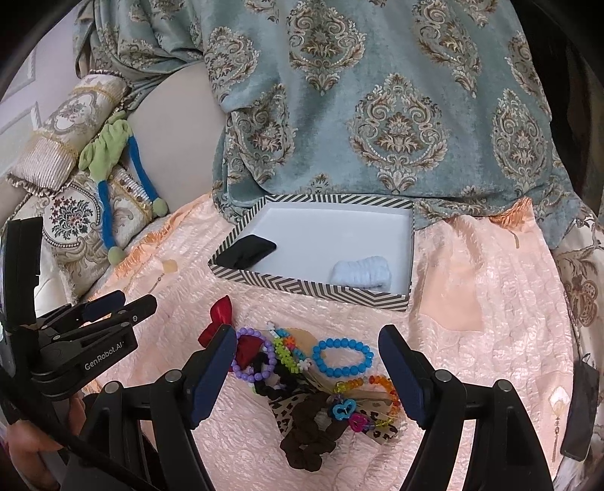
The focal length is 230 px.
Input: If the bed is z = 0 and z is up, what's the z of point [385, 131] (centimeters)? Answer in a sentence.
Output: Its height is 15.3 centimetres.
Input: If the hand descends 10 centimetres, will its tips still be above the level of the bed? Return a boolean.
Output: true
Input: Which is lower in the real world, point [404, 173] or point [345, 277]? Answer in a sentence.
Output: It's point [345, 277].
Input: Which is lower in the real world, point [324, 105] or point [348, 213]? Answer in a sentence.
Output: Point [348, 213] is lower.
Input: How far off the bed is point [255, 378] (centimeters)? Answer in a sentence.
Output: Its height is 1.5 centimetres.
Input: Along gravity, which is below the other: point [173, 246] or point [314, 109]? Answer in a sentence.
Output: Point [173, 246] is lower.
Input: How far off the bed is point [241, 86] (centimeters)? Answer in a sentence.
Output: It's 30.7 centimetres up.
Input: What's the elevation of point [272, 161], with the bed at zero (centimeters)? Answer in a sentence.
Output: Its height is 9.5 centimetres.
